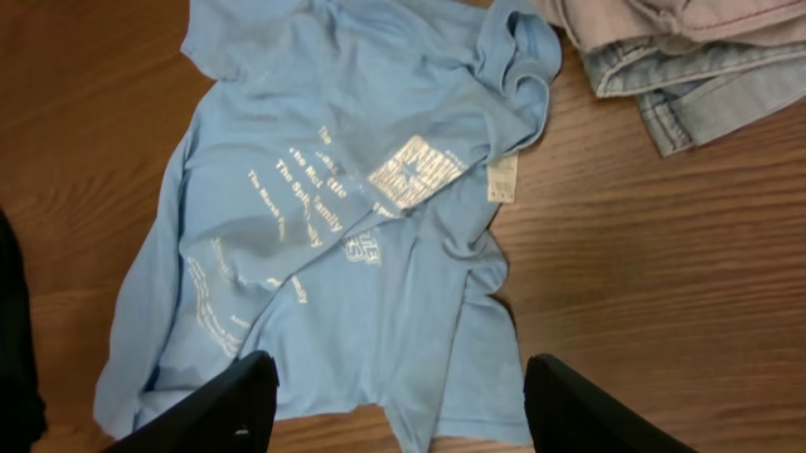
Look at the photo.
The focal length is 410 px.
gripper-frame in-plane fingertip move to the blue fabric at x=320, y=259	left 7.3 centimetres and down 11.1 centimetres
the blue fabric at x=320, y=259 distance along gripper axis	25.1 centimetres
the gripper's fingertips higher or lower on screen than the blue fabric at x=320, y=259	lower
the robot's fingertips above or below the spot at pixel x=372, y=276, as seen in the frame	below
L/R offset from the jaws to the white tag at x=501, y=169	right 7.6 centimetres
